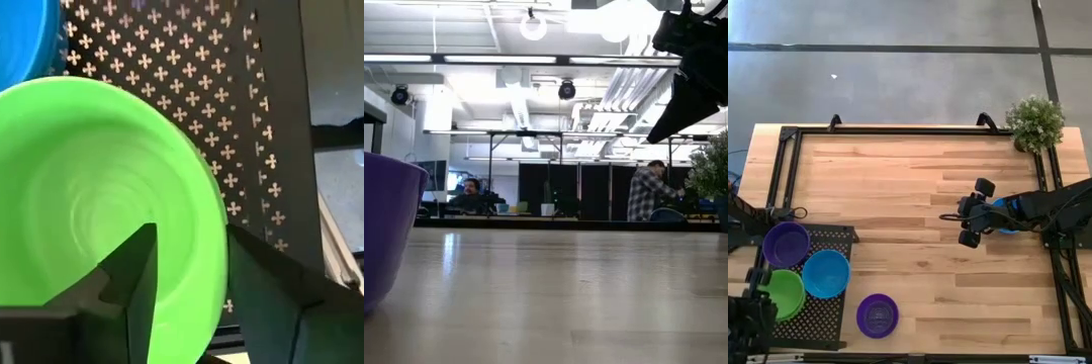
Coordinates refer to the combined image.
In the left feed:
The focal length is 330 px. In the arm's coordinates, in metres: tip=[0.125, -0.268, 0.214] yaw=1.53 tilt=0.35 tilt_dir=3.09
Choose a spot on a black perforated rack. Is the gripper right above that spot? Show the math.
Black perforated rack: at (239, 121)
Where the gripper would land: (183, 217)
Offset right in the image ≈ 0.033 m
Offset up in the image ≈ 0.055 m
Image right, in the arm's axes = (cos(yaw), sin(yaw)) = (cos(1.53), sin(1.53)) = (0.041, 0.999)
Image up, in the arm's axes = (-sin(yaw), cos(yaw)) = (-0.999, 0.041)
Move = offset right · image right + offset up · image up = 0.033 · (0.041, 0.999) + 0.055 · (-0.999, 0.041) = (-0.054, 0.035) m
Target = tip + move = (0.125, -0.268) + (-0.054, 0.035) = (0.071, -0.233) m
Length of the move = √((-0.054)² + 0.035²) = 0.064 m
Lined up (within 0.02 m)? 0.064 ≥ 0.02, so no
